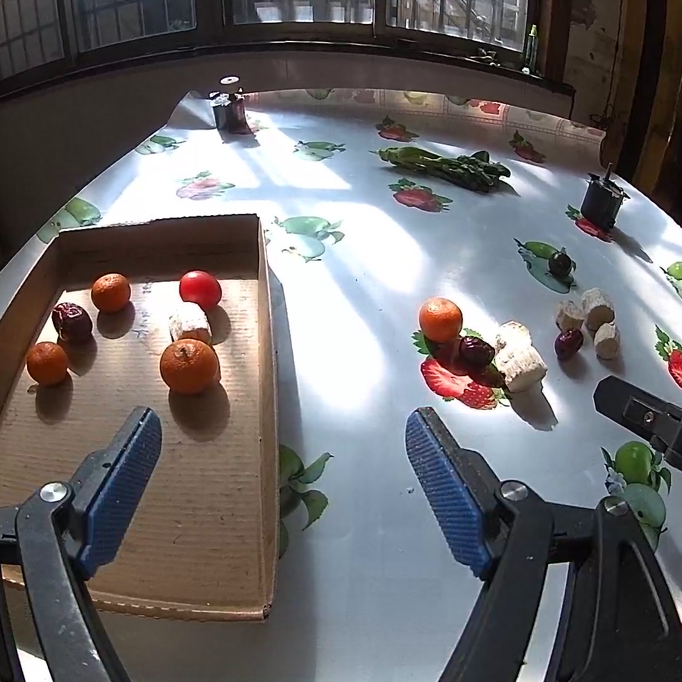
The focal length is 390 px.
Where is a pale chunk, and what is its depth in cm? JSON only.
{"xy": [190, 324], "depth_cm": 24.7}
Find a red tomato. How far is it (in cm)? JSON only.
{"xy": [201, 287], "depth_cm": 27.6}
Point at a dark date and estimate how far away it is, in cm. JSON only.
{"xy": [73, 321], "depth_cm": 25.4}
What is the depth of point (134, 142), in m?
1.370
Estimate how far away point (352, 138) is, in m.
0.596
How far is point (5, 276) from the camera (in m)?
0.302
